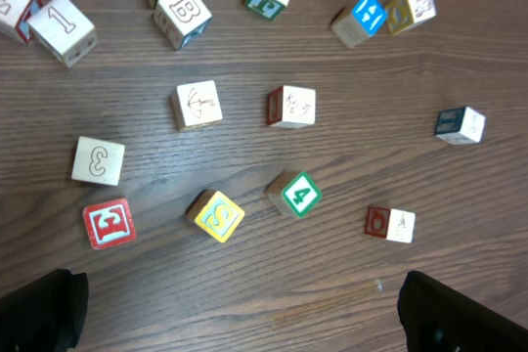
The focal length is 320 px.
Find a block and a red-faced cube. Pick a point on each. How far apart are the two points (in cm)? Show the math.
Block: at (99, 155), depth ≈ 21.7 cm
Red-faced cube: at (108, 220), depth ≈ 21.9 cm
Gap across the image ≈ 4.5 cm
Depth gap = 21.9 − 21.7 = 0.2 cm
Distance = √(gap across the image² + depth gap²) = √(4.5² + 0.2²) = 4.5 cm
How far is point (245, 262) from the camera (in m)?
0.283
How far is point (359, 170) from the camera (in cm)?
32.1
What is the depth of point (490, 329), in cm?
6.1
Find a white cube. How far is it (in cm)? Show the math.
Location: (290, 99)
Opposite edges: (269, 106), (315, 106)
Span in the image = 315 − 269 = 46 px
Real span ≈ 3.9 cm
Depth = focal length × real span / span in the image = 320 × 3.9 / 46 = 27.1 cm
